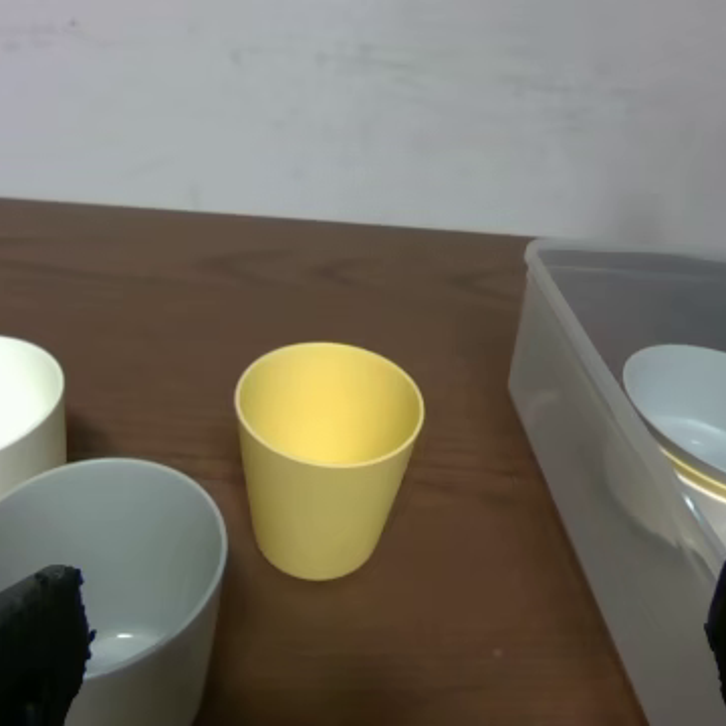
What's the z-distance of the yellow cup at (329,404) from the camera?
[A] 0.155 meters
[B] 0.302 meters

[B]

The yellow cup at (329,404): how wide?
[A] 0.104 meters
[B] 0.063 meters
[C] 0.038 meters

[B]

How long is the yellow cup at (329,404) please?
[A] 0.046 meters
[B] 0.069 meters
[C] 0.103 meters

[C]

